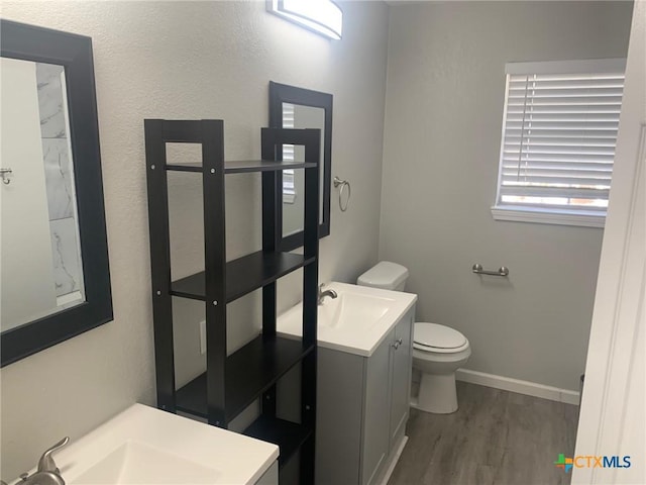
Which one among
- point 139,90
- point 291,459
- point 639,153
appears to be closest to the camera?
point 639,153

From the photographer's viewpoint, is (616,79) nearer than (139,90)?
No

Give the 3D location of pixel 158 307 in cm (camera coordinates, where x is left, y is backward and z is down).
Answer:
(50, -153, 20)

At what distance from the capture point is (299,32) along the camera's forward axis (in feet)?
7.15

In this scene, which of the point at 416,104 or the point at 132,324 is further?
the point at 416,104

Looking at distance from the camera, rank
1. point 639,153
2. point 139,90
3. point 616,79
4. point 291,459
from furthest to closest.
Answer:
1. point 616,79
2. point 291,459
3. point 139,90
4. point 639,153

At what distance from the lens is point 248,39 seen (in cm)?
186

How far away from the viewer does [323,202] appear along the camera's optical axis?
2.61 metres

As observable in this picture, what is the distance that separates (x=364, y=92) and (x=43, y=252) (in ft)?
7.17

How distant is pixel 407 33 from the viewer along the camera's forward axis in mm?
3188

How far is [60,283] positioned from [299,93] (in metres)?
1.34

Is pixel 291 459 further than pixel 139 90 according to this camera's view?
Yes

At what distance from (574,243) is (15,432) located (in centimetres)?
291

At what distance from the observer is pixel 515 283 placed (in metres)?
3.21

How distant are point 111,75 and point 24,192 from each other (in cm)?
39

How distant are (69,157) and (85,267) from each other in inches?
11.2

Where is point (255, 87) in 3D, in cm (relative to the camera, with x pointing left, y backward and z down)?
(26, -195, -60)

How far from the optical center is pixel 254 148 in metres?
1.98

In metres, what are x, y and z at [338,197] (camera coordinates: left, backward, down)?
(-0.09, -2.79, -0.25)

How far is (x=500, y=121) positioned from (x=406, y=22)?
861 millimetres

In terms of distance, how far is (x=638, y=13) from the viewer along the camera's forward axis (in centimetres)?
118

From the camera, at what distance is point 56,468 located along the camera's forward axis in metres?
1.17

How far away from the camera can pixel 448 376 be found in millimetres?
3012
